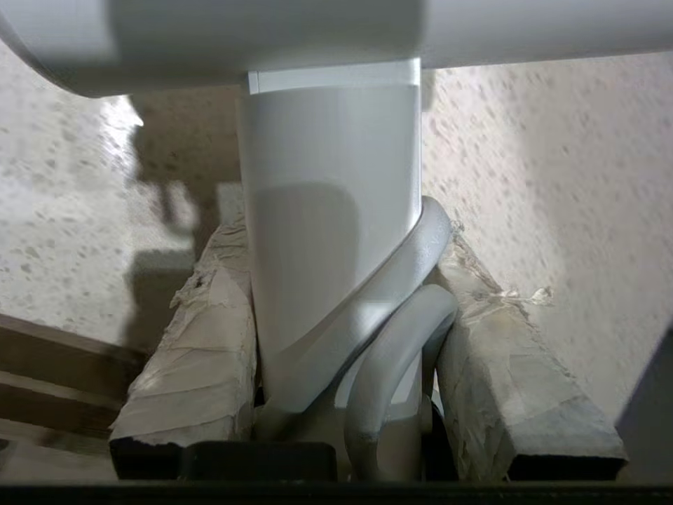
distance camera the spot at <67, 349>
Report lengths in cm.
17.9 cm
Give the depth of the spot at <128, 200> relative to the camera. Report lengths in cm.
17.7 cm
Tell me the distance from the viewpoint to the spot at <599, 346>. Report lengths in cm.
28.6 cm
